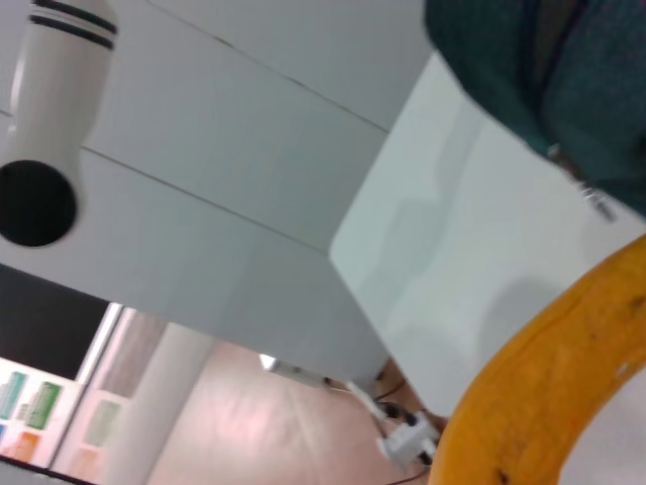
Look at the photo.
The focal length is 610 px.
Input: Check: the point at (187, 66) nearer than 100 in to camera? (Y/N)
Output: Y.
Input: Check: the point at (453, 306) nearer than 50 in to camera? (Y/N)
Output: Y.
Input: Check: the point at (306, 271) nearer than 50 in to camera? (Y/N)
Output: N.
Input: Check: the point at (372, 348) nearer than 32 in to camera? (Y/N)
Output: N.
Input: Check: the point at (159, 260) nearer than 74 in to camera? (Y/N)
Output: Y.
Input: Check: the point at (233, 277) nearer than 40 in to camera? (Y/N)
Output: N.
